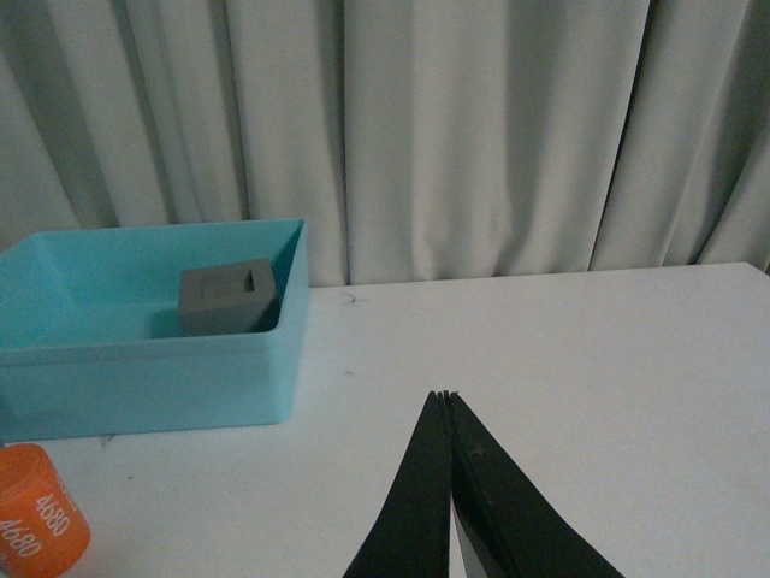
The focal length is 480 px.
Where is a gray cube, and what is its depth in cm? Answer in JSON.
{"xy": [231, 298], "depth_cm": 44.5}
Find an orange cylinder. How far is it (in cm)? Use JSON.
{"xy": [43, 529], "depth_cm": 28.9}
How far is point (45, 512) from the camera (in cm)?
28.7
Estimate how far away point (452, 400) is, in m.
0.10
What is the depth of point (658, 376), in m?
0.46
